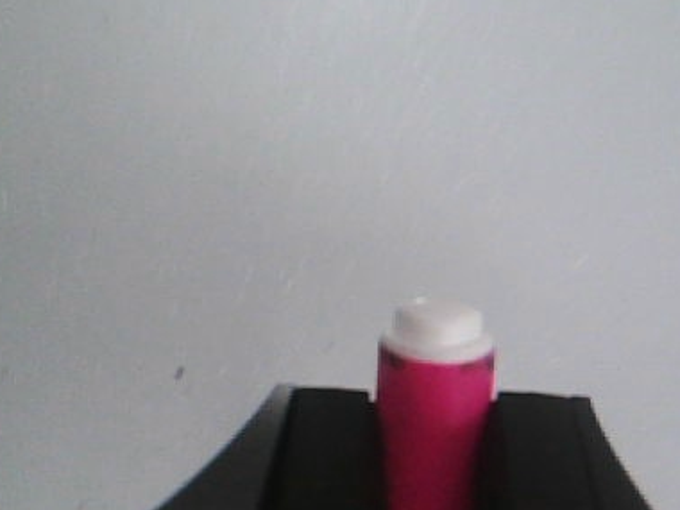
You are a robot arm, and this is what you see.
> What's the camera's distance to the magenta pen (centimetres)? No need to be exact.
11cm.
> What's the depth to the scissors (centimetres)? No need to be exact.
No scissors in view.
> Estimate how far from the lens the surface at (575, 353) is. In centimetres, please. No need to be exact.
20cm.
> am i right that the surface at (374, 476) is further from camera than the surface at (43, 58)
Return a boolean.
False
